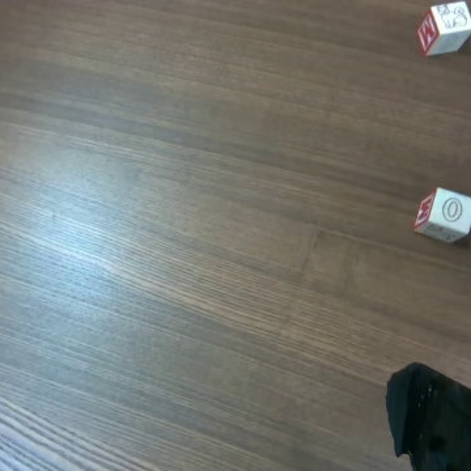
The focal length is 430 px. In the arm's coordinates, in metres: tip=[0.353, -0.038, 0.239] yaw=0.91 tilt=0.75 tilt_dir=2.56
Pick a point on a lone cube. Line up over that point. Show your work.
Lone cube: at (450, 213)
Going straight down, the gripper lands at: (218, 371)
Offset right in the picture ≈ 0.183 m
Offset up in the picture ≈ 0.120 m
Picture right, in the arm's axes = (cos(yaw), sin(yaw)) = (cos(0.91), sin(0.91)) = (0.614, 0.790)
Picture up, in the arm's axes = (-sin(yaw), cos(yaw)) = (-0.790, 0.614)
Move = offset right × picture right + offset up × picture up = 0.183 × (0.614, 0.790) + 0.120 × (-0.790, 0.614) = (0.018, 0.218) m
Target = tip + move = (0.353, -0.038) + (0.018, 0.218) = (0.371, 0.180) m
Length of the move = √(0.018² + 0.218²) = 0.219 m
Lined up to begin with (within 0.02 m)? 0.219 ≥ 0.02, so no
